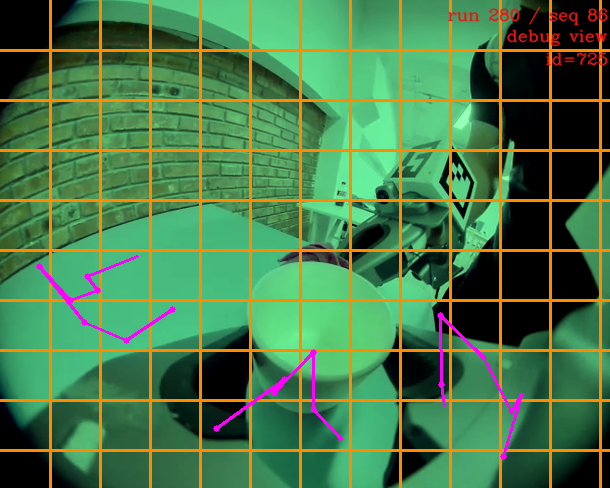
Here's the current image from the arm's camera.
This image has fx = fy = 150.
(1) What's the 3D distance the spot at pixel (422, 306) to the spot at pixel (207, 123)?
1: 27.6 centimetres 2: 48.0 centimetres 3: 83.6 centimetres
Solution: 3
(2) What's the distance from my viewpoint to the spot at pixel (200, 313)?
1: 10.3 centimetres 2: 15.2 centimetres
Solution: 2
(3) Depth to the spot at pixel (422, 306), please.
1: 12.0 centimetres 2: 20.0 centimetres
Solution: 2
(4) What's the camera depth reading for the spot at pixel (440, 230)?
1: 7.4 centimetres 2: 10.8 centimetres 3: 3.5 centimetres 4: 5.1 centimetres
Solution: 2
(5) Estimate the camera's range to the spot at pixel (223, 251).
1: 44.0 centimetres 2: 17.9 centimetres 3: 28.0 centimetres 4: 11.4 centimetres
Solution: 3
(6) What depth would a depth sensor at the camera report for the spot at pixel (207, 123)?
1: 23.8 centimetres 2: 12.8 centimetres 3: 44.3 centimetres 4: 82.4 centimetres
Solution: 3
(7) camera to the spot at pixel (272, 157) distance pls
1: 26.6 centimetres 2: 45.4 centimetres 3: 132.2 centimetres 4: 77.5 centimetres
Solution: 4
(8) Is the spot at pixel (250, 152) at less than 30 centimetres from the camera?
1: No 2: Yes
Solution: 1
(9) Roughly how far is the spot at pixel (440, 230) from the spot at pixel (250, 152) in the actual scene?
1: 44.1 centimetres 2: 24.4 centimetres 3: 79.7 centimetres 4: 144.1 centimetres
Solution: 3
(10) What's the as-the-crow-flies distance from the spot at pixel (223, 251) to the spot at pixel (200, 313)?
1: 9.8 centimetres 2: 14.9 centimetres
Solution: 2
